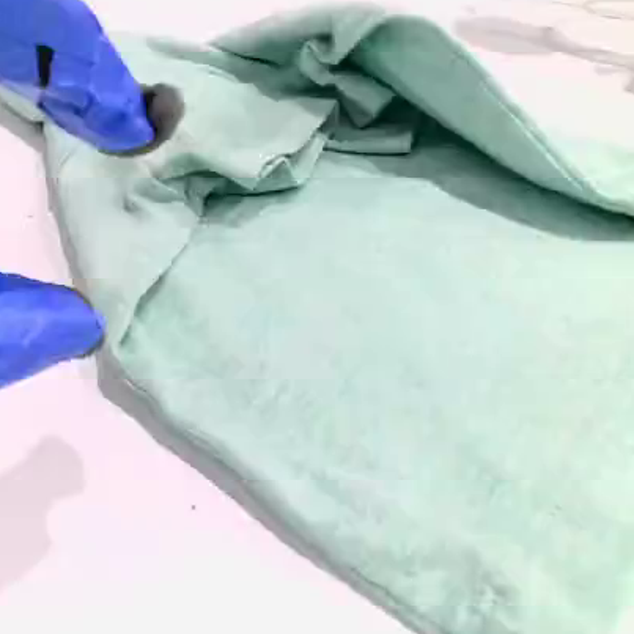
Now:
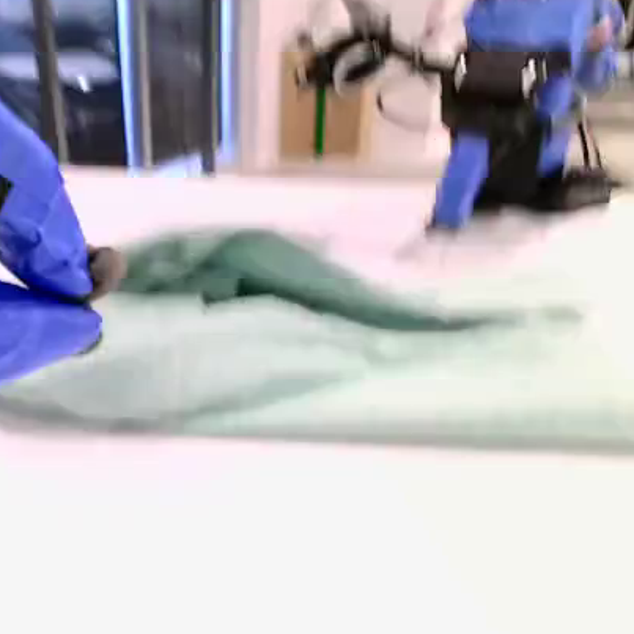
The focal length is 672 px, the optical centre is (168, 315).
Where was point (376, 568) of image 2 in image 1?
[489, 494]
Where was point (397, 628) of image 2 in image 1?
[496, 563]
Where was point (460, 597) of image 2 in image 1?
[578, 544]
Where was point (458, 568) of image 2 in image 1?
[585, 512]
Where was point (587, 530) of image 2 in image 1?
out of view
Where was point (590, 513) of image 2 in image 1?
out of view
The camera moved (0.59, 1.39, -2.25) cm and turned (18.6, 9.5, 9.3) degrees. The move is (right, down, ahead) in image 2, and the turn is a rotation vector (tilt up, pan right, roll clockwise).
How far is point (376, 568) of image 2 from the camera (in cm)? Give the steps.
In image 1: (489, 494)
Lens distortion: too large to triangulate
Depth ~ 16.2 cm
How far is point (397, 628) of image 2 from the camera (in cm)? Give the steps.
In image 1: (496, 563)
Lens distortion: too large to triangulate
Depth ~ 14.5 cm
